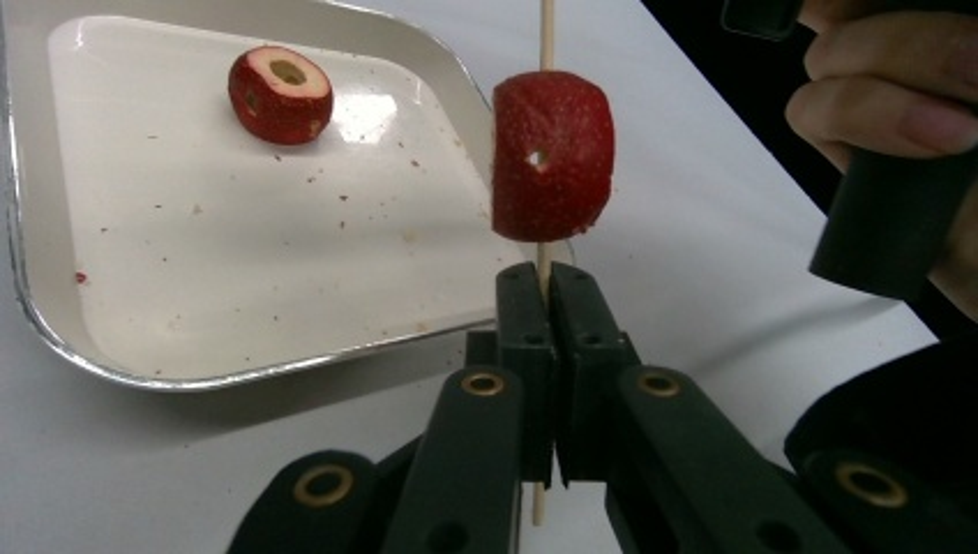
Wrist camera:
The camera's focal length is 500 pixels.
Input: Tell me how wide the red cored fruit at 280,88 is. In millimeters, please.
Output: 31 millimeters
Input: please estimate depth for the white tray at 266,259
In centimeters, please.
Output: 14.1 centimeters
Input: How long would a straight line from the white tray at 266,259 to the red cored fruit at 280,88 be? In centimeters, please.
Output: 5.4 centimeters
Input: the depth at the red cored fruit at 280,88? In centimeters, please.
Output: 15.2 centimeters
